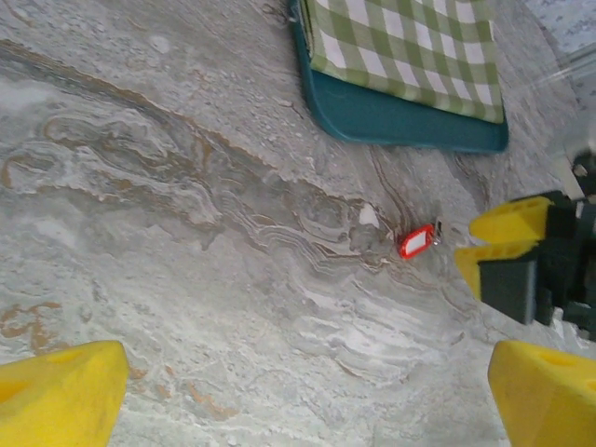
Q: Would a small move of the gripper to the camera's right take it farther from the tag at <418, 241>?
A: no
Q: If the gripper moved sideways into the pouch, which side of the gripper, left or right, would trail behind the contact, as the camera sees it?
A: left
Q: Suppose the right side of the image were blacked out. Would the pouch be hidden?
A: yes
